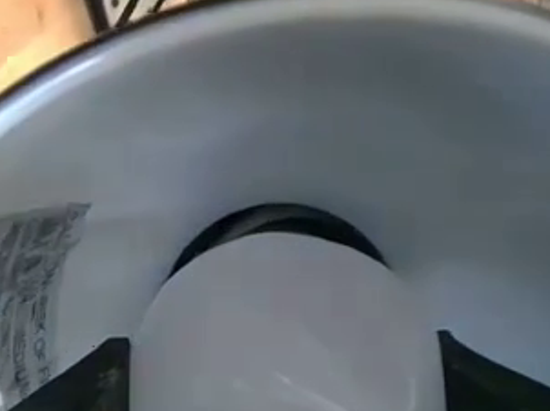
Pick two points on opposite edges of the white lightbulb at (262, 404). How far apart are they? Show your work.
Physical span ≈ 4.8 cm
Opposite edges: (135, 404), (443, 404)
Span in pixels = 443 - 135 = 308 px
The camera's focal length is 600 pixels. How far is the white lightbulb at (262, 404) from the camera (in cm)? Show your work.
Distance = focal length · physical span / span in pixels = 600 · 4.8 / 308 = 9.4 cm
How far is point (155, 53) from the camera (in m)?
0.086
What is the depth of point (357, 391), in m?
0.091
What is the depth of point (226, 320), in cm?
9.5
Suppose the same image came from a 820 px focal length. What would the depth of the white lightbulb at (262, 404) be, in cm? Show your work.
Distance = focal length · physical span / span in pixels = 820 · 4.8 / 308 = 12.8 cm
